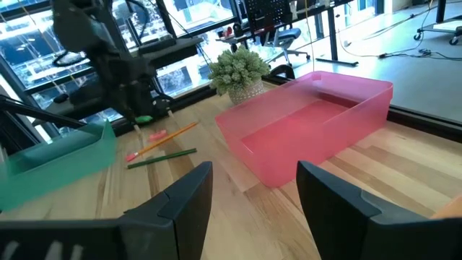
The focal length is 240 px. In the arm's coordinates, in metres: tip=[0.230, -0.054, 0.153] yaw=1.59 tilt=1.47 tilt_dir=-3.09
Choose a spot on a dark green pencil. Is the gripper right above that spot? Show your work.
Dark green pencil: at (186, 152)
Where the gripper would land: below the picture
Offset right in the picture ≈ -0.162 m
Offset up in the picture ≈ 0.330 m
Picture right, in the arm's axes = (cos(yaw), sin(yaw)) = (cos(1.59), sin(1.59)) = (-0.019, 1.000)
Picture up, in the arm's axes = (-sin(yaw), cos(yaw)) = (-1.000, -0.019)
Move = offset right × picture right + offset up × picture up = -0.162 × (-0.019, 1.000) + 0.330 × (-1.000, -0.019) = (-0.327, -0.168) m
Goal = tip + move = (0.230, -0.054) + (-0.327, -0.168) = (-0.097, -0.222) m
Distance to move = √((-0.327)² + (-0.168)²) = 0.368 m
Lined up (within 0.02 m)? 0.368 ≥ 0.02, so no
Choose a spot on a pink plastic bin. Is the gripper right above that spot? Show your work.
Pink plastic bin: at (299, 123)
Where the gripper would land: below the picture
Offset right in the picture ≈ 0.077 m
Offset up in the picture ≈ 0.340 m
Picture right, in the arm's axes = (cos(yaw), sin(yaw)) = (cos(1.59), sin(1.59)) = (-0.019, 1.000)
Picture up, in the arm's axes = (-sin(yaw), cos(yaw)) = (-1.000, -0.019)
Move = offset right × picture right + offset up × picture up = 0.077 × (-0.019, 1.000) + 0.340 × (-1.000, -0.019) = (-0.341, 0.071) m
Goal = tip + move = (0.230, -0.054) + (-0.341, 0.071) = (-0.111, 0.017) m
Distance to move = √((-0.341)² + 0.071²) = 0.348 m
Lined up (within 0.02 m)? 0.348 ≥ 0.02, so no
